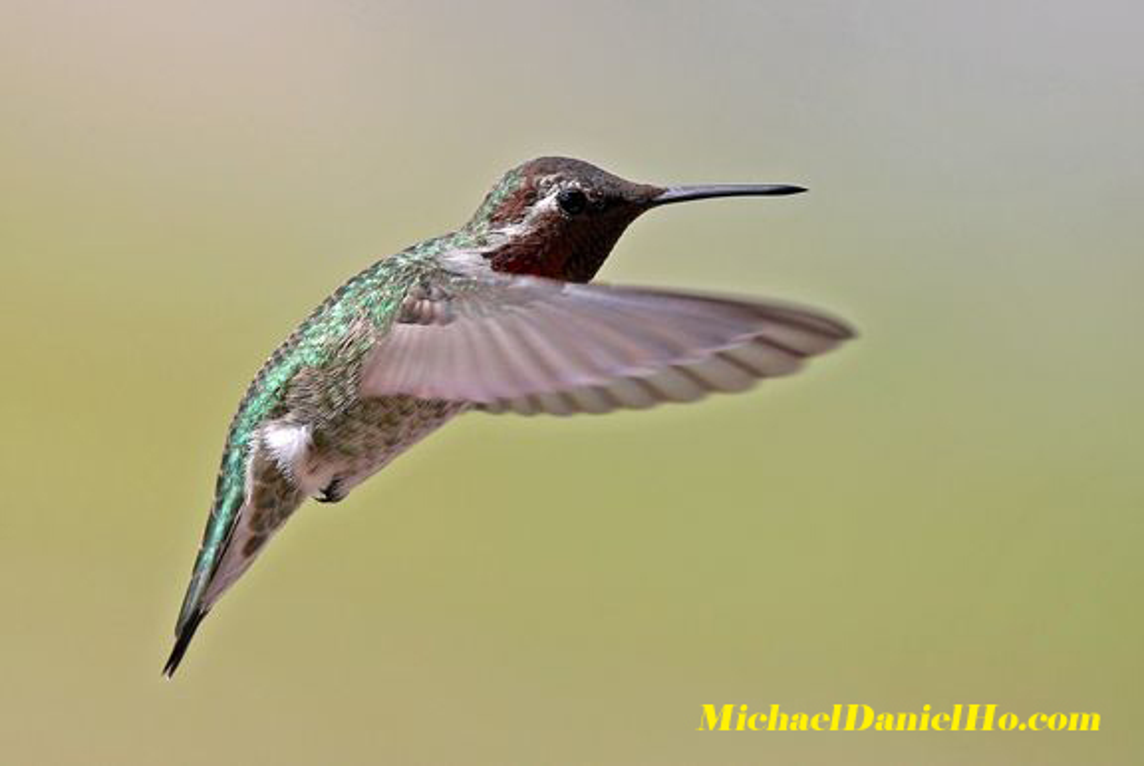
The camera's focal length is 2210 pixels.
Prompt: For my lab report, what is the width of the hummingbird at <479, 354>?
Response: About 2.4 centimeters

